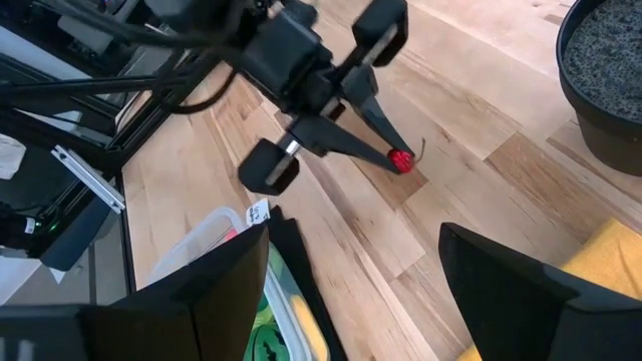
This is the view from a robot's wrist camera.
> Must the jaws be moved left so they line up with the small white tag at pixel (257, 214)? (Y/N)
Y
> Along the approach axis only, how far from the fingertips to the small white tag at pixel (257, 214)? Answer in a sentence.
The gripper's remaining advance to be level with the small white tag at pixel (257, 214) is 0.252 meters.
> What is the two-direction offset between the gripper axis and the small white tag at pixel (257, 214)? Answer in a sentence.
The gripper should go 0.095 meters to the left and 0.116 meters down.
